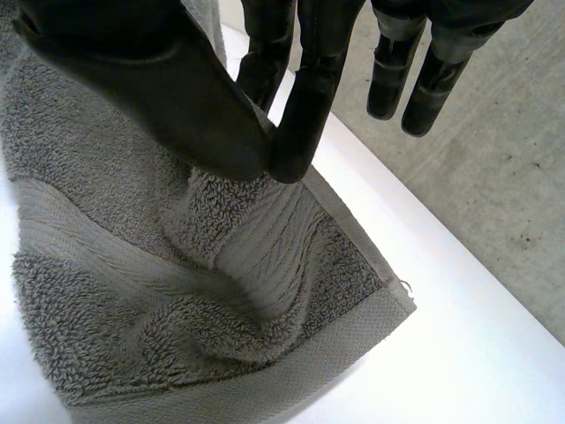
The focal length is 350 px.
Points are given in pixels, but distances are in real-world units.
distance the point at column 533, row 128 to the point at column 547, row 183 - 89 millimetres
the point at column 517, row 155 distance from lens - 555 millimetres
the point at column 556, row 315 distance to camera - 525 millimetres
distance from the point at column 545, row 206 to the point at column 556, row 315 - 168 millimetres
